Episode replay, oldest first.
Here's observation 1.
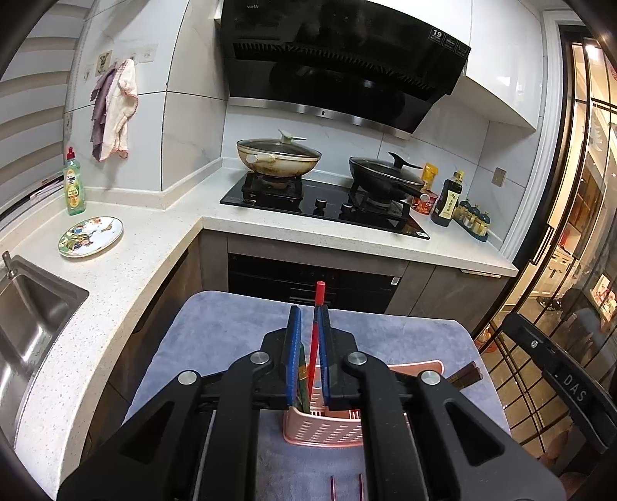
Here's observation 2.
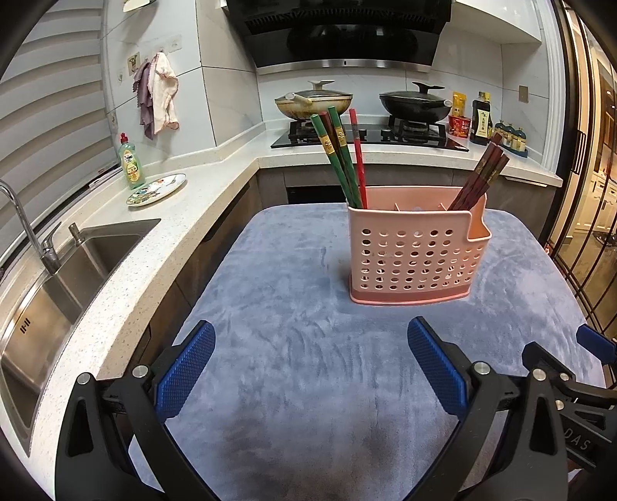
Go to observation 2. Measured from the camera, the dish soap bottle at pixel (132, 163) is 650 millimeters away.
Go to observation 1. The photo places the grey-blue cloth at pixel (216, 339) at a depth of 390 millimeters.
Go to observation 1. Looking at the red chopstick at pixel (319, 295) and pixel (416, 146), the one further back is pixel (416, 146).
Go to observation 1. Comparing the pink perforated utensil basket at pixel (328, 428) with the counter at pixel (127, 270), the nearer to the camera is the pink perforated utensil basket.
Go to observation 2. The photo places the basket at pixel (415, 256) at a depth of 255 millimeters.
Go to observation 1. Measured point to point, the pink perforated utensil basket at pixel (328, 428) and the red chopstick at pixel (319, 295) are 151 millimeters apart.
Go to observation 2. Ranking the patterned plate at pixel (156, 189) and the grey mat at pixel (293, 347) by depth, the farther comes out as the patterned plate.
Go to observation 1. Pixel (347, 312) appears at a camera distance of 510 millimeters.
